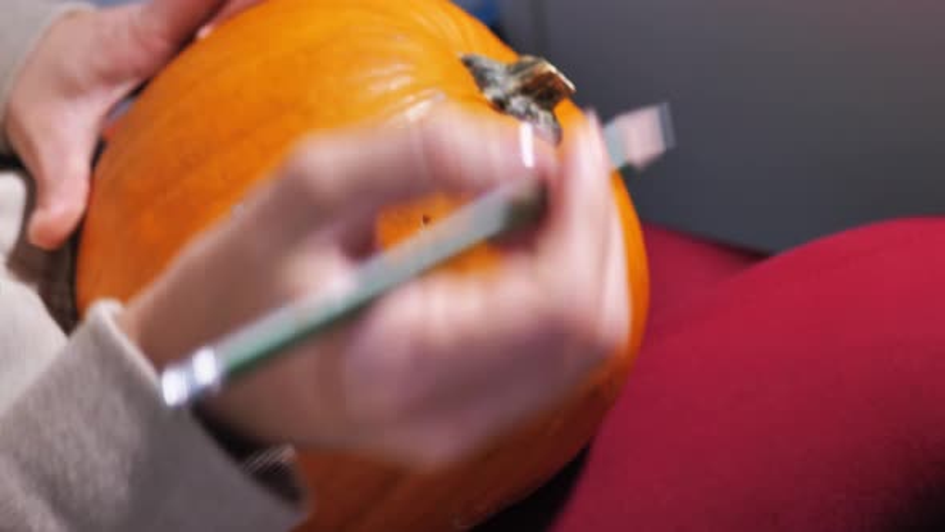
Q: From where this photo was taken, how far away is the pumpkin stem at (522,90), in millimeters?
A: Somewhere near 407 mm.
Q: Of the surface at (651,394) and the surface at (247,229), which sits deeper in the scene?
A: The surface at (651,394) is deeper.
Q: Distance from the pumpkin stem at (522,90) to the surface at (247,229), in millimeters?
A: My estimate is 158 mm.
